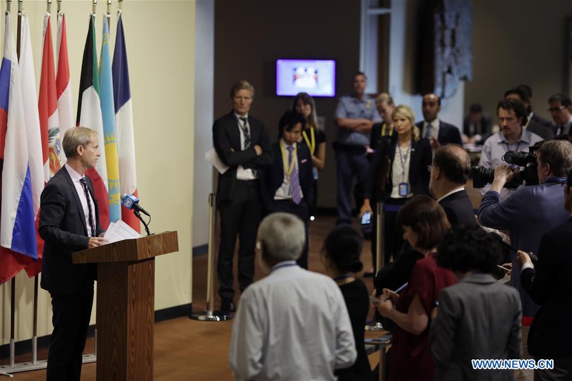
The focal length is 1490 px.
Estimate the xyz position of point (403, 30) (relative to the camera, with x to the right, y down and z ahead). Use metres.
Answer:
(1.79, -2.43, 22.69)

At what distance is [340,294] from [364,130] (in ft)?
43.2

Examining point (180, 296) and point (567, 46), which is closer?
point (180, 296)

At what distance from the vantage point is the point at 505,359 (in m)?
5.19

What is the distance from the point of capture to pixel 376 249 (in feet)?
38.5

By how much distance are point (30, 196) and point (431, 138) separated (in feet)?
16.7

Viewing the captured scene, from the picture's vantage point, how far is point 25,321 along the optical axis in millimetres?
9447

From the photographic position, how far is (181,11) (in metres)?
11.2

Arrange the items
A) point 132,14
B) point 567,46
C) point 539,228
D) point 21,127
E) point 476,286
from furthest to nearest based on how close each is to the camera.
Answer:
point 567,46
point 132,14
point 21,127
point 539,228
point 476,286

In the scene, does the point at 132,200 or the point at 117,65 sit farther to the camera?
the point at 117,65

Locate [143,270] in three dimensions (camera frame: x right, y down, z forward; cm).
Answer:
(-71, 39, 741)

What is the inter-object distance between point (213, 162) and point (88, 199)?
4086 millimetres

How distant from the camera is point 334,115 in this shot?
21.4m

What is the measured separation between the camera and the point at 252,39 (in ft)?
71.5

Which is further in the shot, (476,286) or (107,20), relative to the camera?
(107,20)

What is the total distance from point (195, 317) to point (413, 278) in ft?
20.0

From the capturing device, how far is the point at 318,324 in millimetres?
4860

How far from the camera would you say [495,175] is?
744 cm

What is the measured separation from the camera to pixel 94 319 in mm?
10259

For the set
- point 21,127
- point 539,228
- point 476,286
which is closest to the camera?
point 476,286

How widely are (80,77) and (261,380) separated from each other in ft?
16.4

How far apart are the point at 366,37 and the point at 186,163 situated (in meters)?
10.2

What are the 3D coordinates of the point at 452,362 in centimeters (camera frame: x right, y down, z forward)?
(57, 59, 513)
